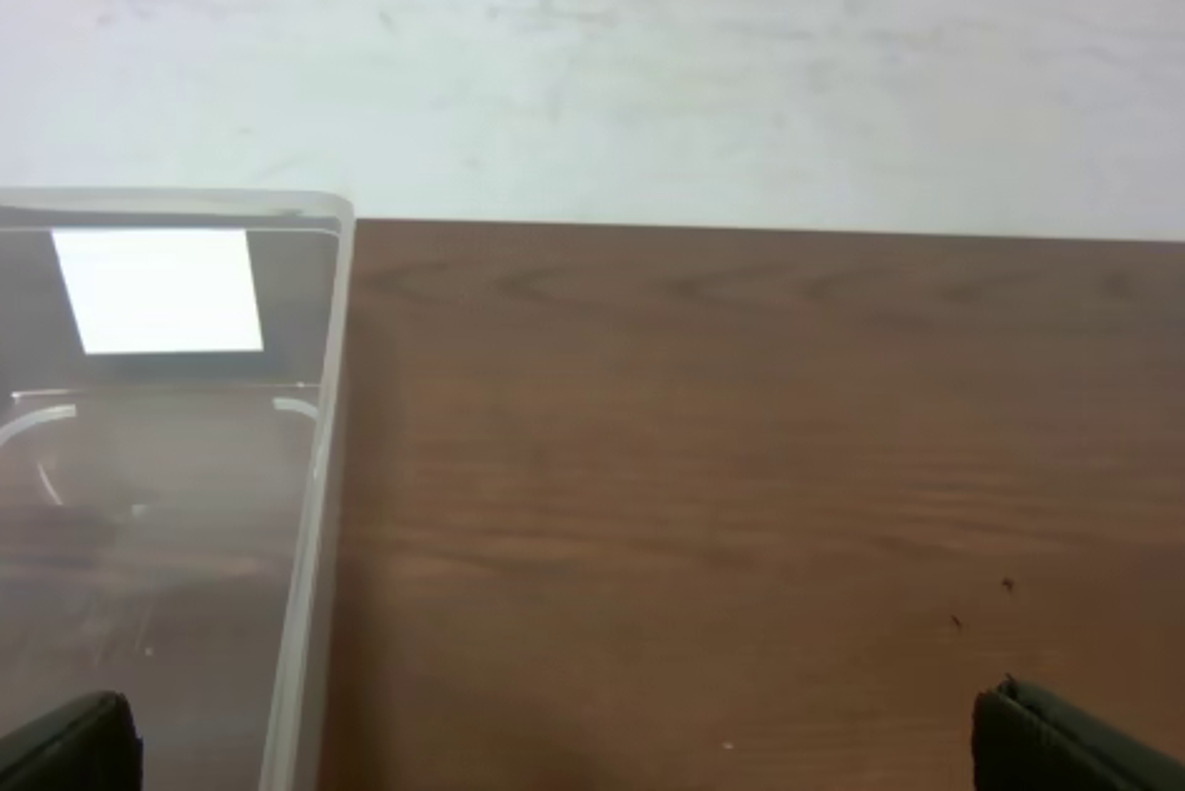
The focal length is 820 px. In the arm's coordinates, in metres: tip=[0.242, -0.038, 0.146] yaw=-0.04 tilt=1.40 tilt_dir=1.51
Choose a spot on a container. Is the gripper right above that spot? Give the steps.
Container: at (61, 347)
Where the gripper would land: below the image
Gap right in the image ≈ -0.234 m
Gap up in the image ≈ 0.273 m
Image right, in the arm's axes = (cos(yaw), sin(yaw)) = (cos(-0.04), sin(-0.04)) = (0.999, -0.040)
Image up, in the arm's axes = (-sin(yaw), cos(yaw)) = (0.040, 0.999)
Move = gap right × image right + gap up × image up = -0.234 × (0.999, -0.040) + 0.273 × (0.040, 0.999) = (-0.223, 0.282) m
Target = tip + move = (0.242, -0.038) + (-0.223, 0.282) = (0.019, 0.244) m
Length of the move = √((-0.223)² + 0.282²) = 0.360 m
Lined up (within 0.02 m)? 0.360 ≥ 0.02, so no
